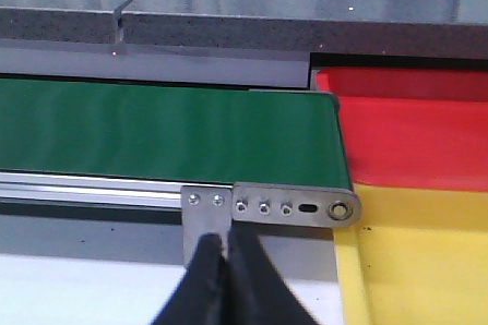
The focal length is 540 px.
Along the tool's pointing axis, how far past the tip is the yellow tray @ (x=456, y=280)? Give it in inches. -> Along where the gripper points, the separation between its tips and the yellow tray @ (x=456, y=280) is 8.0 inches.
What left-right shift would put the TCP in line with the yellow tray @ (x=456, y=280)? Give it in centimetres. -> The sideways correction needed to align the end effector with the yellow tray @ (x=456, y=280) is 15.2 centimetres to the right.
